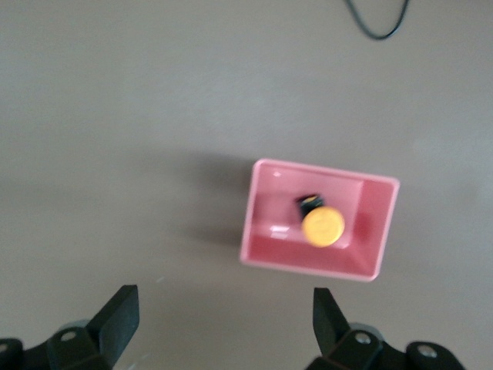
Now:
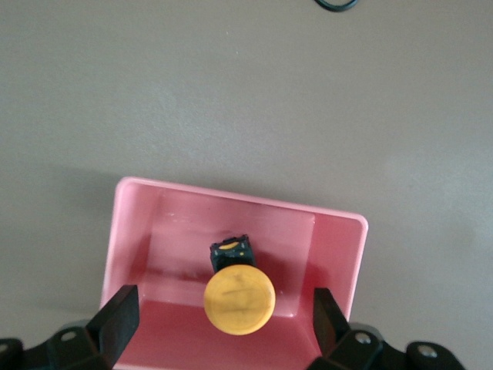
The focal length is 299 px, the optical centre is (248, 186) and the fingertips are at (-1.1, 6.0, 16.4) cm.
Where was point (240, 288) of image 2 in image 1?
[324, 219]
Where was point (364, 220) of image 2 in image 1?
[397, 182]
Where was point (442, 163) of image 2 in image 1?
[454, 144]
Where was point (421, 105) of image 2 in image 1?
[440, 104]
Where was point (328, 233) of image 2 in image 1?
[371, 192]
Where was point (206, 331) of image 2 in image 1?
[295, 251]
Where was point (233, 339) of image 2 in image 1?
[313, 253]
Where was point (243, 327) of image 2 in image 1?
[324, 241]
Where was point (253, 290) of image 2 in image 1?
[331, 221]
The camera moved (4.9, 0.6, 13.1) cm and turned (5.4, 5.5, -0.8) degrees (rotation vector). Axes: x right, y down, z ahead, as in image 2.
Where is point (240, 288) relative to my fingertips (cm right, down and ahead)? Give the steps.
In image 1: (324, 219)
Lens distortion: small
Corrected for the turn = (324, 219) rotated by (-5.4, -5.5, 0.8) degrees = (294, 248)
Disparity in x = 294 − 240 = 54 px
Pixels from centre = 294 − 248 = 46 px
Depth = (focal length × move right − pixels from centre × move ahead) / disparity = (299 × 4.9 − 46 × 13.1) / 54 = (1465.1 − 602.6) / 54 = 862.5 / 54 = 16.0 cm
Right of the camera = (x − centre x) × depth / focal length = (240 − 248) × 16.0 / 299 = -0.4 cm
Down from the camera = (y − centre y) × depth / focal length = (288 − 186) × 16.0 / 299 = 5.5 cm
Offset = (right, down, depth) − fingertips = (-0.4, 5.5, 16.0) − (-1.1, 6.0, 16.4) = (0.7, -0.5, -0.4) cm
Is that point where the fingertips would close? yes
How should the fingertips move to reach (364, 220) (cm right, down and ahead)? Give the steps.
In image 1: (397, 182)
Lens distortion: small
Corrected for the turn = (397, 182) rotated by (-5.4, -5.5, 0.8) degrees = (363, 212)
Disparity in y = 212 − 220 = -8 px, too small to triangulate
Depth ≈ 18.4 cm
Right of the camera = (x − centre x) × depth / focal length = (364 − 248) × 18.4 / 299 = 7.1 cm
Down from the camera = (y − centre y) × depth / focal length = (220 − 186) × 18.4 / 299 = 2.1 cm
Offset = (right, down, depth) − fingertips = (7.1, 2.1, 18.4) − (-1.1, 6.0, 16.4) = (8.2, -3.9, 2.0) cm
Is that point where the fingertips would close? no
